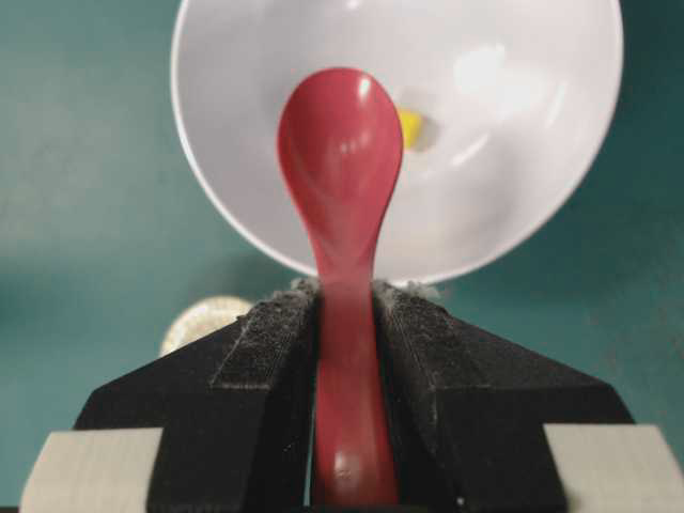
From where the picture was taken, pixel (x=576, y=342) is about 28.4 cm away.
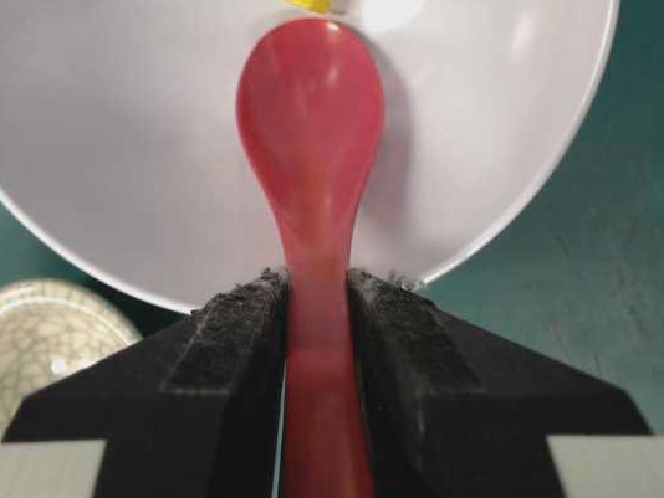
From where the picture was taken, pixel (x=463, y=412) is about 8.5 cm away.
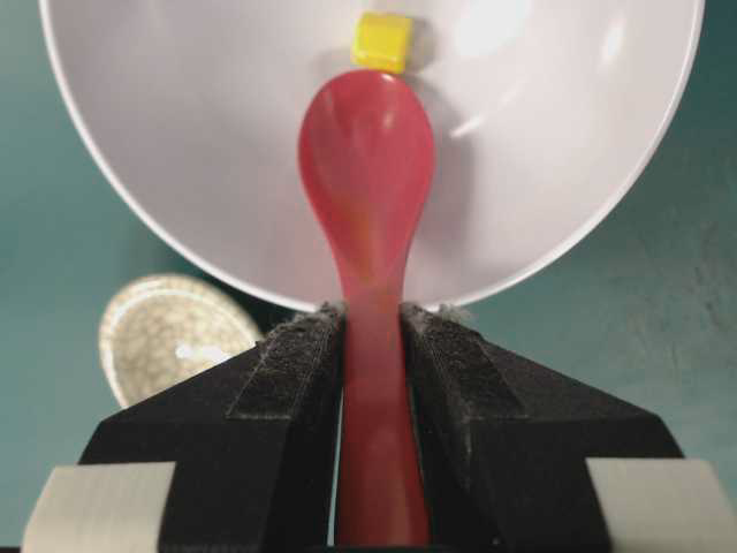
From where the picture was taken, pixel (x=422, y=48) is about 23.5 cm away.
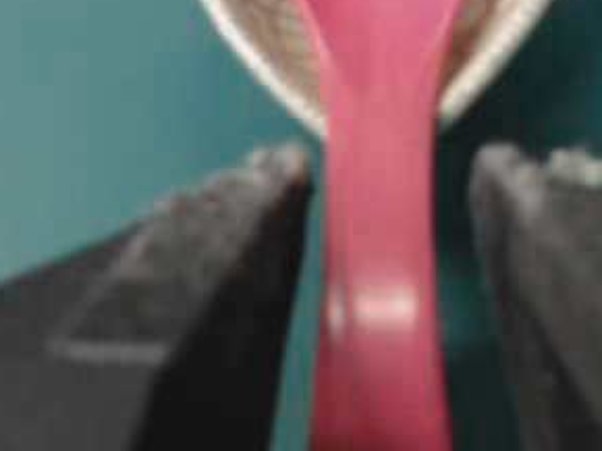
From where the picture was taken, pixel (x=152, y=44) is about 22.2 cm away.
